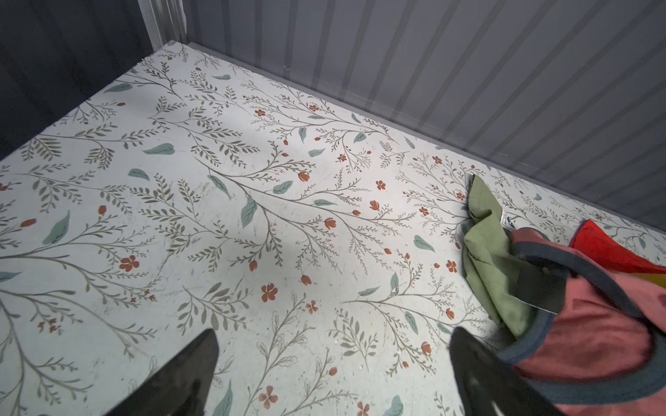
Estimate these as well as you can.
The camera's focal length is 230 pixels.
- Let me know the depth of pixel [223, 241].
Options: 69 millimeters | 130 millimeters | 36 millimeters | 246 millimeters
- 246 millimeters
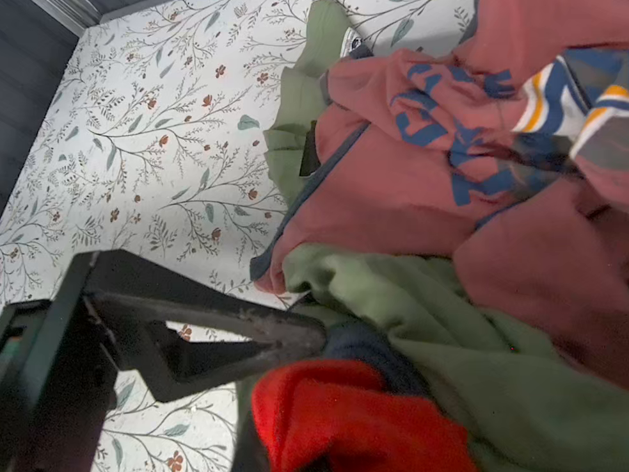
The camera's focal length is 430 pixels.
- Let me know the depth of pixel [595, 421].
Options: 268 millimeters | 181 millimeters | 123 millimeters | 83 millimeters
- 123 millimeters
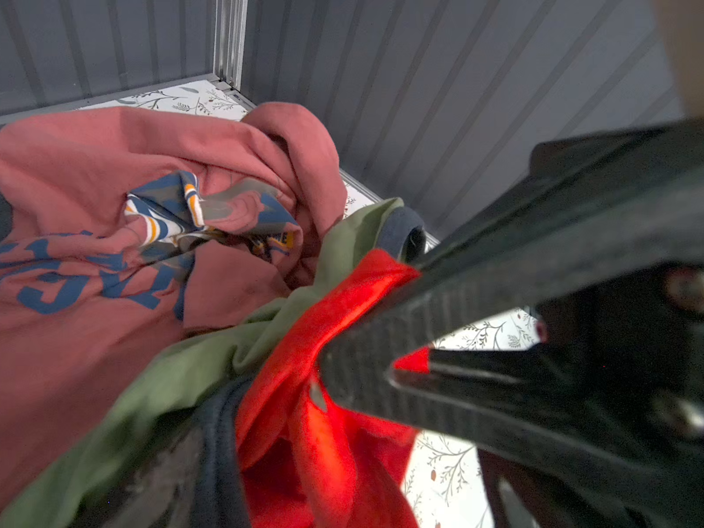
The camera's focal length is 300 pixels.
- Let me know the depth of pixel [299, 68].
Options: 274 millimeters | 2078 millimeters | 1058 millimeters | 538 millimeters
- 538 millimeters
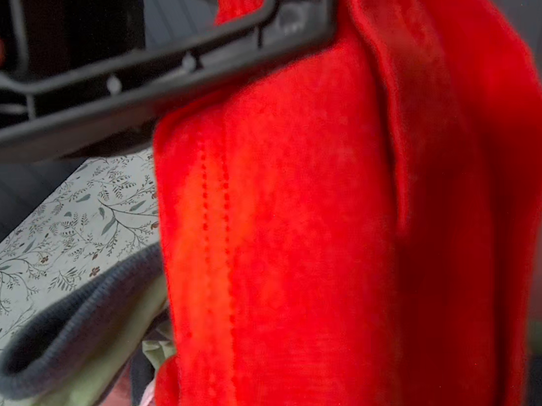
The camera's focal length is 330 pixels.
- Let me know the depth of pixel [276, 5].
Options: 31 millimeters | 47 millimeters | 70 millimeters | 103 millimeters
- 70 millimeters
